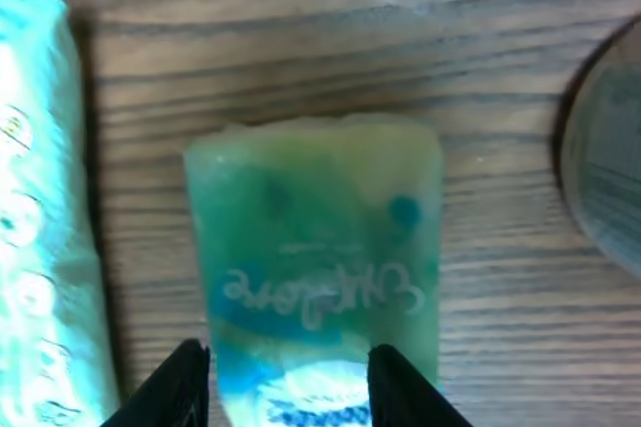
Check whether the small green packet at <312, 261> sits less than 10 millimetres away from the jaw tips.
Nope.
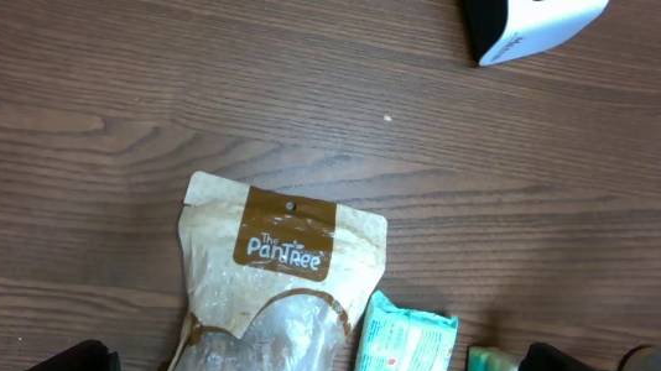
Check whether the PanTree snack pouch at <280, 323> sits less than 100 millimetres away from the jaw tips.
Nope.
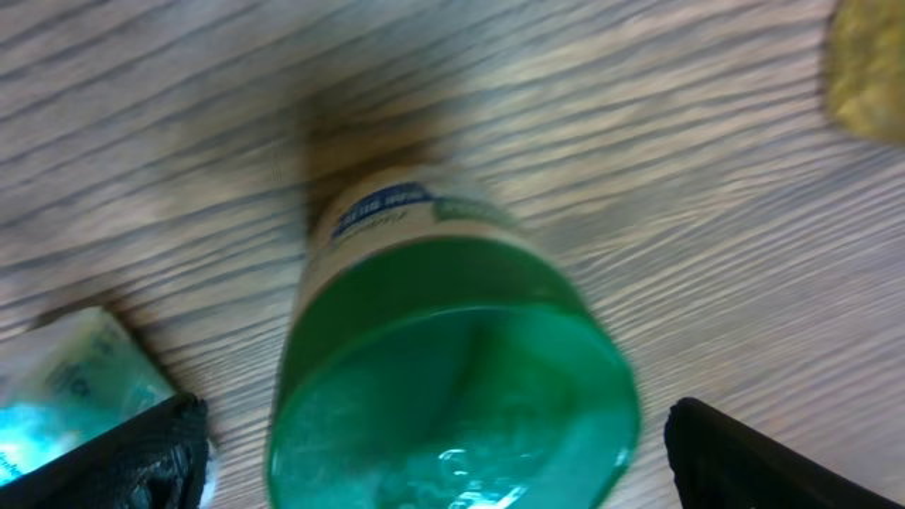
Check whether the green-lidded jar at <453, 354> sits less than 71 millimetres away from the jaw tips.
Yep.
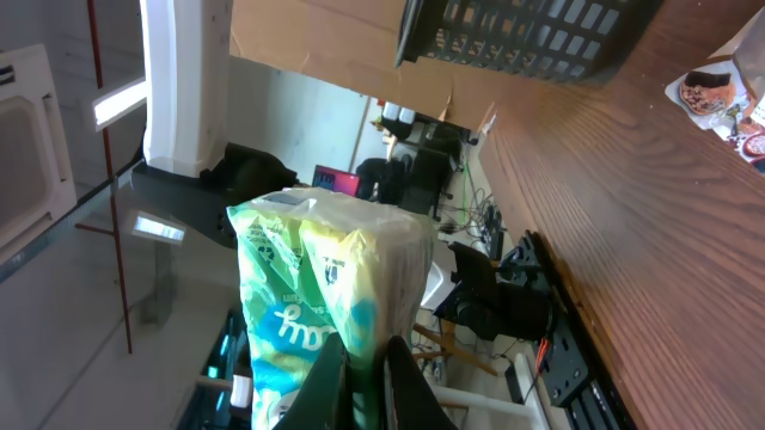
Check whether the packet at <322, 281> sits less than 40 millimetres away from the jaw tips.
Yep.
